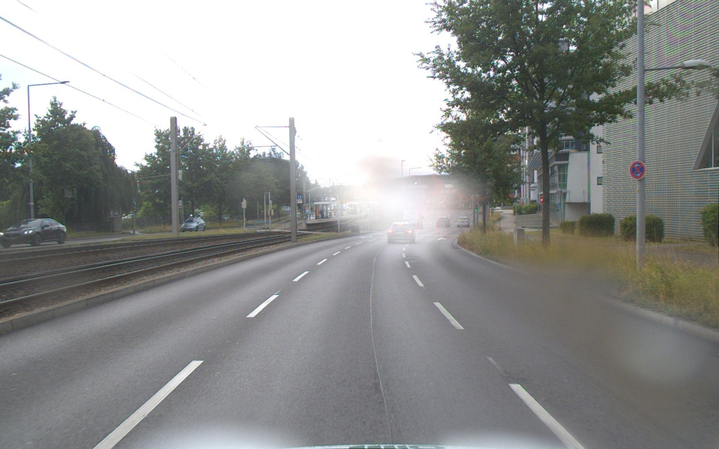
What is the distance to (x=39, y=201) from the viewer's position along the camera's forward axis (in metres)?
48.7

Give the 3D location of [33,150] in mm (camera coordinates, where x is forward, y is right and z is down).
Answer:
(41391, -22691, -4581)

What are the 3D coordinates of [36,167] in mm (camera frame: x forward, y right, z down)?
(49100, -26744, -4126)

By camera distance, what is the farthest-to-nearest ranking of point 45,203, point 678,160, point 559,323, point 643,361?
point 45,203 → point 678,160 → point 559,323 → point 643,361

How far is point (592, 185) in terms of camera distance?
224ft

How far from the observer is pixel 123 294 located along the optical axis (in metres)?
11.8

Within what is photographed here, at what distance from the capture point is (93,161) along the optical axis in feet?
169

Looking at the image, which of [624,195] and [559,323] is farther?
[624,195]

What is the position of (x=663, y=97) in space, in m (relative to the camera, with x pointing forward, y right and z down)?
(19.91, 9.80, -3.86)

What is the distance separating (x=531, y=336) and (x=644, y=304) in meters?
3.49

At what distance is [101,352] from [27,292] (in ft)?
24.7

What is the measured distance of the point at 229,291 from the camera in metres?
12.9

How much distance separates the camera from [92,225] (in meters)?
61.2

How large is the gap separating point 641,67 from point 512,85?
9648mm

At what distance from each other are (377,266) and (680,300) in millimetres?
11664

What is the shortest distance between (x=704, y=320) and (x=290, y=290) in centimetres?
803

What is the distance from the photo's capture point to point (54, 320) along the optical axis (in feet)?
29.6

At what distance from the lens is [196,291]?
13.2m

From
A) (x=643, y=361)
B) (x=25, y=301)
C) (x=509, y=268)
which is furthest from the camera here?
(x=509, y=268)

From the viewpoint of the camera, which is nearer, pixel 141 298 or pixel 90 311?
pixel 90 311

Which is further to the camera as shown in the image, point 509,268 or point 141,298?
point 509,268

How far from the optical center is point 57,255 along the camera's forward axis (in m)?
21.6

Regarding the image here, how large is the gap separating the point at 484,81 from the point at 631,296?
10485mm
